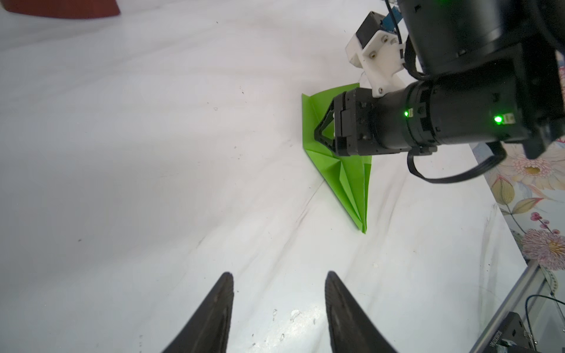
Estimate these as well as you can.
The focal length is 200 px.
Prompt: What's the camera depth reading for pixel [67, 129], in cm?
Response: approx. 18.1cm

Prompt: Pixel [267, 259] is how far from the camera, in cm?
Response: approx. 22.1cm

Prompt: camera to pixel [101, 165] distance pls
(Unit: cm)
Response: approx. 18.4cm

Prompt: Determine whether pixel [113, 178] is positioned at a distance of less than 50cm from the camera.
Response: yep

